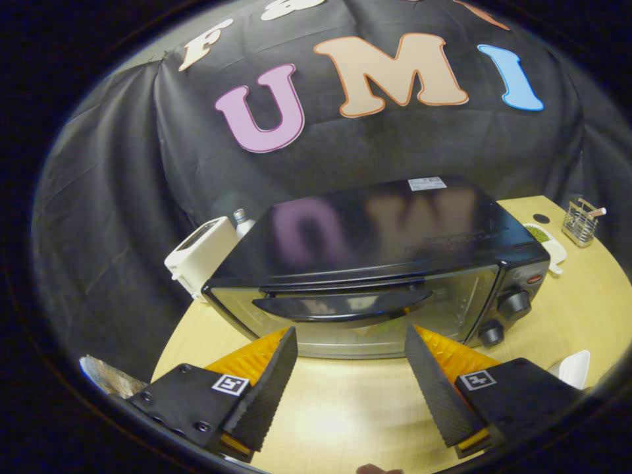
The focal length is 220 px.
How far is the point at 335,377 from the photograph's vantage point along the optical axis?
22.6cm

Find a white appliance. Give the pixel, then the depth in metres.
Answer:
[202,257], 0.413 metres

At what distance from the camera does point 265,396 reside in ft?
0.220

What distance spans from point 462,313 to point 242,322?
216 millimetres

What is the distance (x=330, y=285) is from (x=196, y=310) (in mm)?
461

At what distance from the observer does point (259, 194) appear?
67.9 centimetres

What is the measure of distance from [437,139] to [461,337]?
1.751 ft

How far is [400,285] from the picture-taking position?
12.6 cm

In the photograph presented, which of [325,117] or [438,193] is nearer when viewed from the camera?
[438,193]

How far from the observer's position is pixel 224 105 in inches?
20.00

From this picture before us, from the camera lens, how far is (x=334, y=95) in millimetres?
438

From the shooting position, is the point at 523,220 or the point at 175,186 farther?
the point at 175,186

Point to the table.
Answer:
(592, 309)

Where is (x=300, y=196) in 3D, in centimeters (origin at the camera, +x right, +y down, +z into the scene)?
(-5.0, -14.2, 65.4)

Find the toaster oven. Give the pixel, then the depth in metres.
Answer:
[374,264], 0.144 metres

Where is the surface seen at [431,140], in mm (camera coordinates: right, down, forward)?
(288, -298, 454)

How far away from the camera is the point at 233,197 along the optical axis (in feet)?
2.303

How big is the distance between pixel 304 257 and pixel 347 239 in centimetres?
4.1

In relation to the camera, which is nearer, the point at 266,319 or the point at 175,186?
the point at 266,319

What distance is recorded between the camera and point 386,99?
0.417 meters
